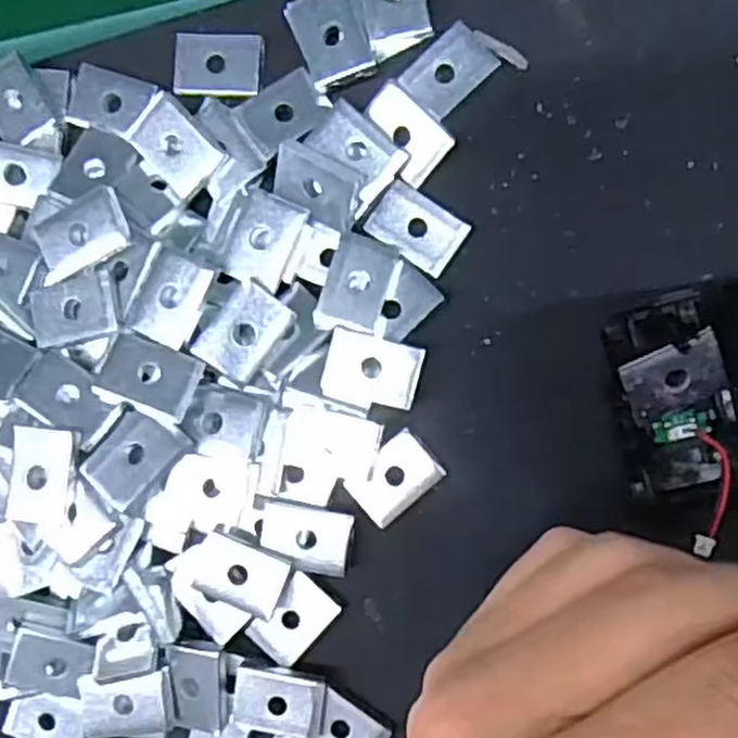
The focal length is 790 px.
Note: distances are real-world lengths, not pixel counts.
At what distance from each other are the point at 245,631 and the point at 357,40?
0.618 feet

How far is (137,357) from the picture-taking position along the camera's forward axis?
0.764ft

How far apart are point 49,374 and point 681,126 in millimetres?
205

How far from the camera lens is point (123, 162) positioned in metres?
0.253

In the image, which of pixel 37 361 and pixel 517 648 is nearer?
pixel 517 648

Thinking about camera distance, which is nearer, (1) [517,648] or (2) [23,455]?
(1) [517,648]

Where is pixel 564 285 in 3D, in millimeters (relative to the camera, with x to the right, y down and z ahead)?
(60, -26, 243)

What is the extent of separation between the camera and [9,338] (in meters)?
0.242

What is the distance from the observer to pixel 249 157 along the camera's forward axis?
0.246m

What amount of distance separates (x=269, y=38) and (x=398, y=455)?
139 mm

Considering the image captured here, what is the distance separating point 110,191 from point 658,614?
19.0cm

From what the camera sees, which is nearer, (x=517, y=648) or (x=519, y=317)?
(x=517, y=648)

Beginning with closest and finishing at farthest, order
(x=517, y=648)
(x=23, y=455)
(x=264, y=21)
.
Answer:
(x=517, y=648) < (x=23, y=455) < (x=264, y=21)

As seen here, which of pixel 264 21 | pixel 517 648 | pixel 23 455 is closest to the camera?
pixel 517 648

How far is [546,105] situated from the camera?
0.243 meters

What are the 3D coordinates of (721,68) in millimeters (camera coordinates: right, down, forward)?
(105, -90, 236)

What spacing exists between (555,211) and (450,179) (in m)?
0.034

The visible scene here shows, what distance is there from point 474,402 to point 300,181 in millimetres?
88

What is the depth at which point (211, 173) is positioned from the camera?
9.68 inches

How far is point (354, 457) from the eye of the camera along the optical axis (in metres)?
0.248

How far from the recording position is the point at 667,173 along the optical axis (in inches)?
9.41

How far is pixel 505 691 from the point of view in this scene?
14.5 cm

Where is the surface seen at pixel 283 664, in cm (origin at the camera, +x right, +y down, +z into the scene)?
(-2.7, 9.5, 25.2)
